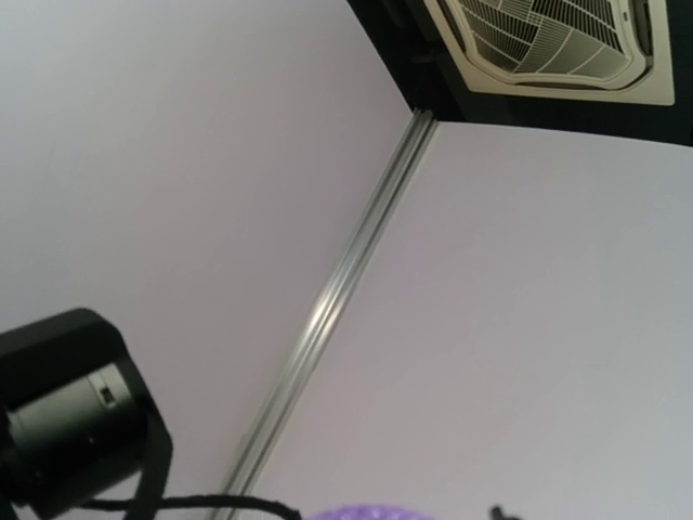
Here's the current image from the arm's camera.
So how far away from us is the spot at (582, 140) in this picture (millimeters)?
~731 millimeters.
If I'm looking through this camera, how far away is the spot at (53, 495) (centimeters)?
~17.3 centimeters.
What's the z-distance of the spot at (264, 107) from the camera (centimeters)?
~65.1 centimeters.
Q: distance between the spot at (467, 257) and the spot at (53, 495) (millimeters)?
~626 millimeters.
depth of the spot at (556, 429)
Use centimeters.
~55.8 centimeters.
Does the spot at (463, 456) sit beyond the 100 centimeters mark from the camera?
No.
